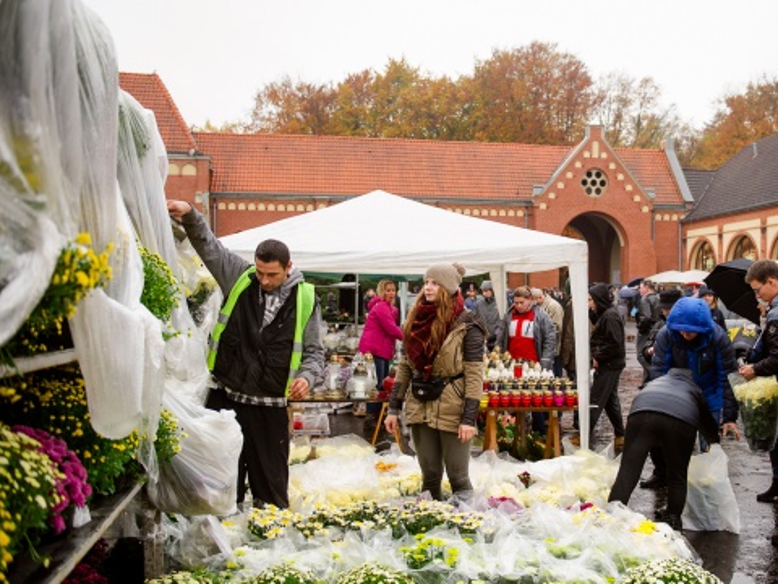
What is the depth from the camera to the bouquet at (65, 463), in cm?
240.2
